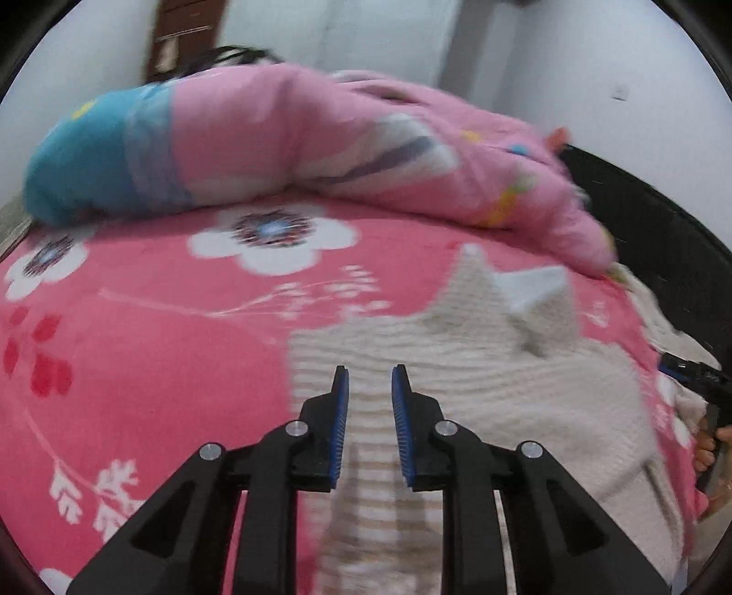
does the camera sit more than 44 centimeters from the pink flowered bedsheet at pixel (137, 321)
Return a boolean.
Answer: false
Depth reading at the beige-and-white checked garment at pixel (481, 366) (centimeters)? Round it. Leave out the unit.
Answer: 25
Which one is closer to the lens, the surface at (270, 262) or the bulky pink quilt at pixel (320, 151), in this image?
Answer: surface at (270, 262)
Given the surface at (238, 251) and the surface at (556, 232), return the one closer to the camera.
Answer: surface at (238, 251)
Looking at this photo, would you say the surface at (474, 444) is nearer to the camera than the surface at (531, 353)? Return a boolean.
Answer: true
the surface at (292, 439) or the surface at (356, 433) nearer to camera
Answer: surface at (292, 439)
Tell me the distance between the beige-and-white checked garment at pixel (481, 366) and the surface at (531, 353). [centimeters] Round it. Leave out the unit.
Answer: 10
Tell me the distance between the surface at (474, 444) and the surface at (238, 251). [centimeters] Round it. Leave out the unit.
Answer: 38
